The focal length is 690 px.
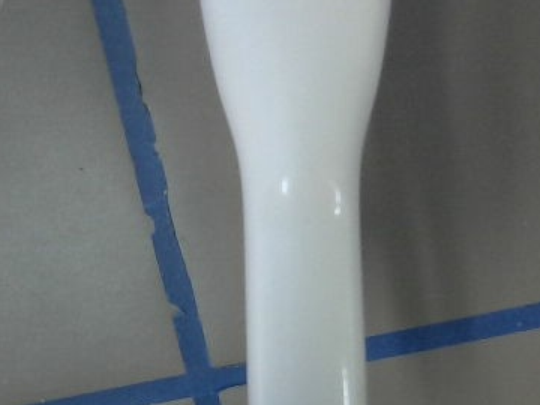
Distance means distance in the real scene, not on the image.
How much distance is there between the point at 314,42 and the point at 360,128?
0.062 feet

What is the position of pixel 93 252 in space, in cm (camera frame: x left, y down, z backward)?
(6.3, 1.8, -24.6)

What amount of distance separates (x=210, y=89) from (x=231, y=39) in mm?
97

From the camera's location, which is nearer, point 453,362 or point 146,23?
point 146,23

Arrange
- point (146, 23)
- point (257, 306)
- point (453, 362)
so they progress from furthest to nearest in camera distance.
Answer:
point (453, 362) > point (146, 23) > point (257, 306)

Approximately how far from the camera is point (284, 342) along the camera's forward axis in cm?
13.0

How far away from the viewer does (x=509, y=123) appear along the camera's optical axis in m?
0.240

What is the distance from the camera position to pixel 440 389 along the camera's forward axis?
26.0cm

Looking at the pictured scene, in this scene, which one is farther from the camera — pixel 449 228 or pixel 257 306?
pixel 449 228

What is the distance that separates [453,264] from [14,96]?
0.535ft

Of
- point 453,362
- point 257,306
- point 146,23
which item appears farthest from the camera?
point 453,362

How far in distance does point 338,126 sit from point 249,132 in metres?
0.017

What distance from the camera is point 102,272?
0.810 ft

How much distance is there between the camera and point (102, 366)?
0.255 meters

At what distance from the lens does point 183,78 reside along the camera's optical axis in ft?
0.768

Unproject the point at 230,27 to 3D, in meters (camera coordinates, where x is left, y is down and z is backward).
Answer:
(0.008, -0.034, -0.139)

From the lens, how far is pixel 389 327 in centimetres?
25.4

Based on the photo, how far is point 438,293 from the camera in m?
0.252

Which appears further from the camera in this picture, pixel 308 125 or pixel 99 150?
pixel 99 150

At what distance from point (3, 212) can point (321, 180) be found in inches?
5.87

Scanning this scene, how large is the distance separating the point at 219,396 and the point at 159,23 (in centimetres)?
13.6

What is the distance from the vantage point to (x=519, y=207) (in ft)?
0.808

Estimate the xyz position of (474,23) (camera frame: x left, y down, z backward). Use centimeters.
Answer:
(-6.7, -5.8, -23.3)
